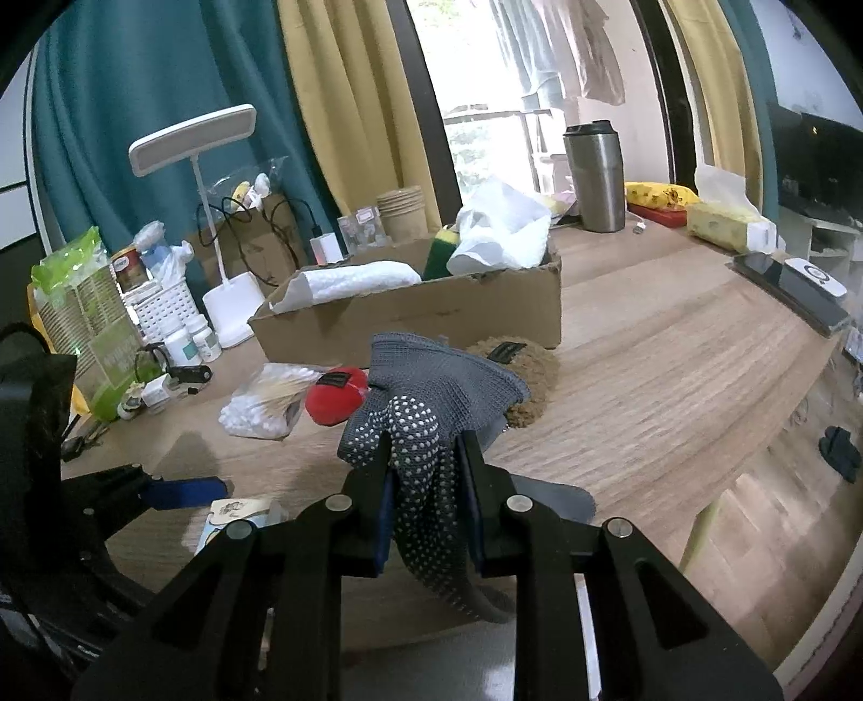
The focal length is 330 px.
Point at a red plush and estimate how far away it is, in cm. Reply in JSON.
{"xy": [335, 402], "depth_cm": 21.7}
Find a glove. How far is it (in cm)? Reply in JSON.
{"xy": [426, 426], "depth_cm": 10.5}
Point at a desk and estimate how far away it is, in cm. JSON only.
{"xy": [648, 389], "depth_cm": 17.7}
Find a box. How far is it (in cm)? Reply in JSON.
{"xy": [410, 318], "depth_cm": 23.4}
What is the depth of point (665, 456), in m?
0.135
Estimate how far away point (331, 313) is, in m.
0.240
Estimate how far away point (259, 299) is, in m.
0.458
